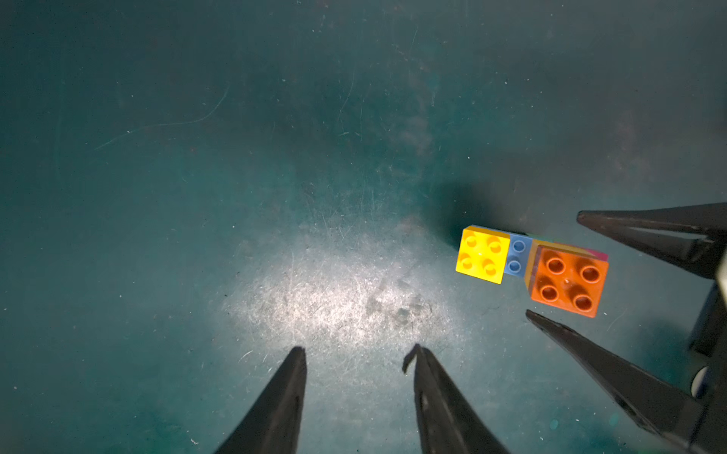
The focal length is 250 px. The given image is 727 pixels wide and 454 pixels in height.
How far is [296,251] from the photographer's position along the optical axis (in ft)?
0.719

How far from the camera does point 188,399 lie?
8.74 inches

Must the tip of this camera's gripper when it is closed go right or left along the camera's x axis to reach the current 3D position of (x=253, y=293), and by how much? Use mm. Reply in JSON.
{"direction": "left", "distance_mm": 91}

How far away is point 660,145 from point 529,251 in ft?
0.733

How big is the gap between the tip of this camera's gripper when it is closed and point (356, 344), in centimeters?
15.5

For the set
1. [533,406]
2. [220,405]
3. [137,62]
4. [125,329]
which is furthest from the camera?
[533,406]

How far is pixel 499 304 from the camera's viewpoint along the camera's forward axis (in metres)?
0.256

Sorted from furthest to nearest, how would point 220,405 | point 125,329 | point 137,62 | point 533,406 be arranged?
point 533,406, point 220,405, point 125,329, point 137,62

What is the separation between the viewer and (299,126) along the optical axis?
207 mm

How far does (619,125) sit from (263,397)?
14.29 inches

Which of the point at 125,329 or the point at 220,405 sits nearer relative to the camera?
the point at 125,329

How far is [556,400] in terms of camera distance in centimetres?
28.4

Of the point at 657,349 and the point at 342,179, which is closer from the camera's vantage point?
the point at 342,179

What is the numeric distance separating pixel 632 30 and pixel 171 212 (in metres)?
0.442

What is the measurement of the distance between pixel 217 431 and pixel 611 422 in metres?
0.436

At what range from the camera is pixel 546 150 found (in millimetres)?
243

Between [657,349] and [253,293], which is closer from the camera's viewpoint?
[253,293]

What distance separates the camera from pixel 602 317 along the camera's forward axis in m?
0.278

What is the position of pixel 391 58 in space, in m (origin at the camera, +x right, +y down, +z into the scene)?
(0.026, -0.128, 0.211)

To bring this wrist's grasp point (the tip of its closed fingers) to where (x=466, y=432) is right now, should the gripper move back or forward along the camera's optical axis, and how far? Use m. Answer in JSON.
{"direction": "back", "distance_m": 0.036}

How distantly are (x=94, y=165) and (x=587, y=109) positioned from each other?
42.5 cm

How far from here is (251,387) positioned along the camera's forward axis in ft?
0.751

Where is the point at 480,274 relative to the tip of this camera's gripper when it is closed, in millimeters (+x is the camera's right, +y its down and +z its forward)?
(89, -14, 93)

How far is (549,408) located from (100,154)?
1.583ft

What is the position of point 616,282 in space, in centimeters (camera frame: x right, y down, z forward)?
(27.8, 6.2, 27.5)

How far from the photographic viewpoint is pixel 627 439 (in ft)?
1.015

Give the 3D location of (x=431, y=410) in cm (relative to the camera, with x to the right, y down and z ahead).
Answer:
(2.2, 5.4, 7.8)
